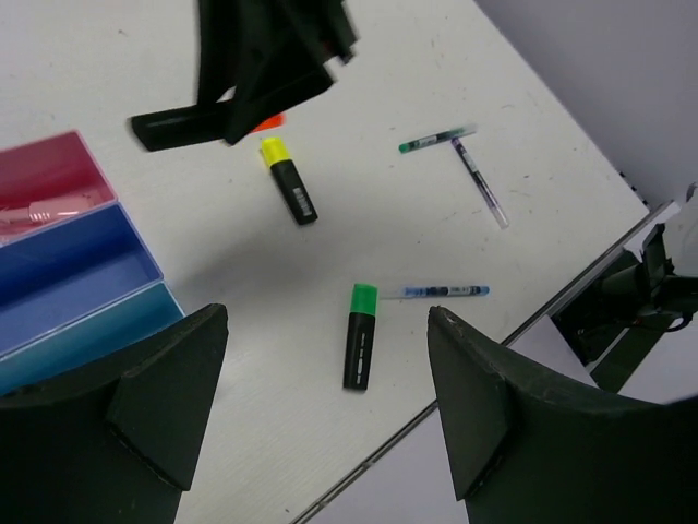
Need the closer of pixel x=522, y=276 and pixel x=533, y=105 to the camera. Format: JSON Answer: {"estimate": "pixel x=522, y=276"}
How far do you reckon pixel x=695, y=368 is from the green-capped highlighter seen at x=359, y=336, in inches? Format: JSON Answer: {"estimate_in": 19.6}
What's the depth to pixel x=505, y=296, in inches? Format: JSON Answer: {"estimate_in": 20.4}
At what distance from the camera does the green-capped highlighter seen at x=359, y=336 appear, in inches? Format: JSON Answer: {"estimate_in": 16.5}
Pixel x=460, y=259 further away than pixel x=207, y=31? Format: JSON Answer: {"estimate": true}
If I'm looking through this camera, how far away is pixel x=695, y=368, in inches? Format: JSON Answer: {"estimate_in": 22.8}
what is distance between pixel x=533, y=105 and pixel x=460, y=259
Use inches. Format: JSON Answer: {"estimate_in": 13.7}
